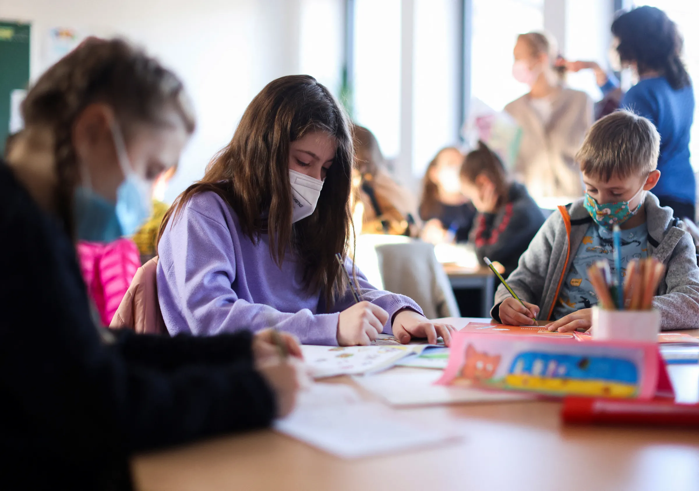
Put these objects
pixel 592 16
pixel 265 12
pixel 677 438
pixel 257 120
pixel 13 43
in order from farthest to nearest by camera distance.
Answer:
pixel 265 12
pixel 13 43
pixel 592 16
pixel 257 120
pixel 677 438

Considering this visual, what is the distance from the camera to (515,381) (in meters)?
0.78

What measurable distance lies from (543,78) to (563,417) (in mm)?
3115

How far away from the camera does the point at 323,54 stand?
684cm

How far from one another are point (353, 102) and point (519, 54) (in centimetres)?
238

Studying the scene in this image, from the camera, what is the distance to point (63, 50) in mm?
5695

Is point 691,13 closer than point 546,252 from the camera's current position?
No

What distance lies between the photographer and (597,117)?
122 inches

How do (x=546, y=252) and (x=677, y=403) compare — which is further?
(x=546, y=252)

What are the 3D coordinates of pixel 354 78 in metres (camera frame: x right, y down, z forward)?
(0.04, -1.64, 6.64)

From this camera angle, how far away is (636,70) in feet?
8.07

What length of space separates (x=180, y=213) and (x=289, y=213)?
0.71ft

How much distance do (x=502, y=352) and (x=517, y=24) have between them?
450 cm

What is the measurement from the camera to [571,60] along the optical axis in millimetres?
3891

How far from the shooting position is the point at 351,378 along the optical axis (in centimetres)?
86

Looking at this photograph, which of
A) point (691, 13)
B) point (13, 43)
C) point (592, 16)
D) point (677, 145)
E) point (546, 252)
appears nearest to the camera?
point (546, 252)

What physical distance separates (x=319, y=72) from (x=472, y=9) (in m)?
1.97

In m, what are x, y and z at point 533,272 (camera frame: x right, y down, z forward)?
(0.49, 0.07, 1.81)

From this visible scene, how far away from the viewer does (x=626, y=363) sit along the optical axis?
74cm

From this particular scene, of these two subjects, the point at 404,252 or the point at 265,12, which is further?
the point at 265,12

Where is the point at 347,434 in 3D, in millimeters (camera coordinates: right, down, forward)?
(-2, 173, 614)

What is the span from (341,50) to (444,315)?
16.0 feet

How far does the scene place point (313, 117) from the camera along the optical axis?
1.39 metres
